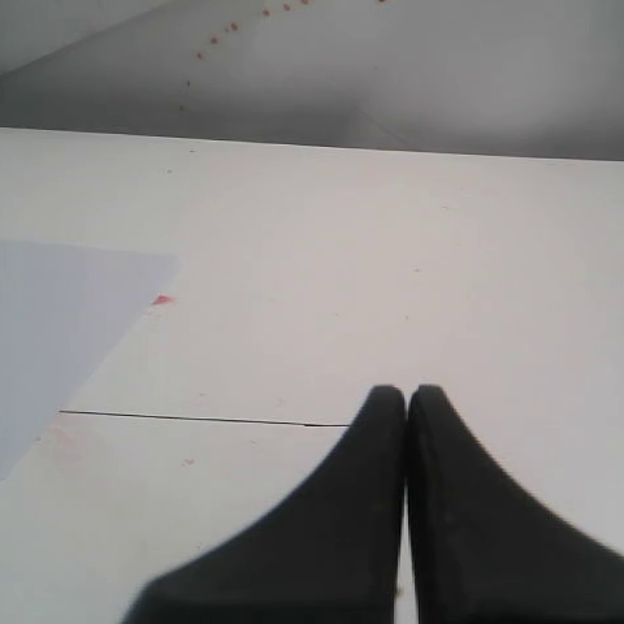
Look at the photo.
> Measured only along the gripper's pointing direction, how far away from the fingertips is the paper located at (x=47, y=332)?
10.8 in
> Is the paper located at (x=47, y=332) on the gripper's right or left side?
left
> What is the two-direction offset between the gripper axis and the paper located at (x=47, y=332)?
8.6 in left and 3.8 in down
